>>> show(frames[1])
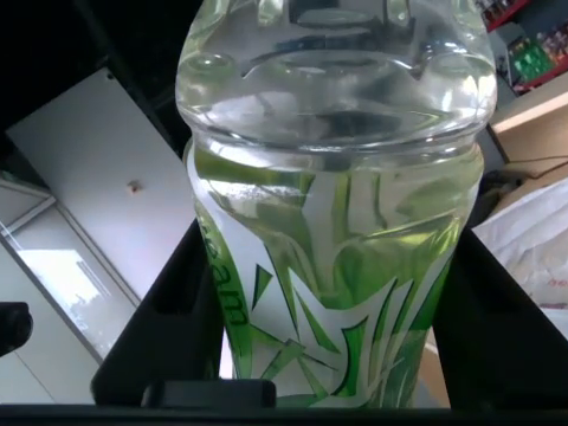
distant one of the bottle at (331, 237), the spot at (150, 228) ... The spot at (150, 228)
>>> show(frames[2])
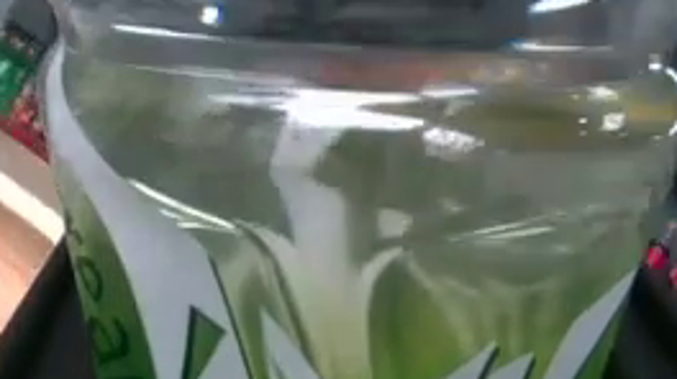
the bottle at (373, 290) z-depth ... 0.073 m
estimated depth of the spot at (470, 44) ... 0.074 m
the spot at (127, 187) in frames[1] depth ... 2.781 m
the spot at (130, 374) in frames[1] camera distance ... 0.069 m
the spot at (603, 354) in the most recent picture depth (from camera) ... 0.088 m
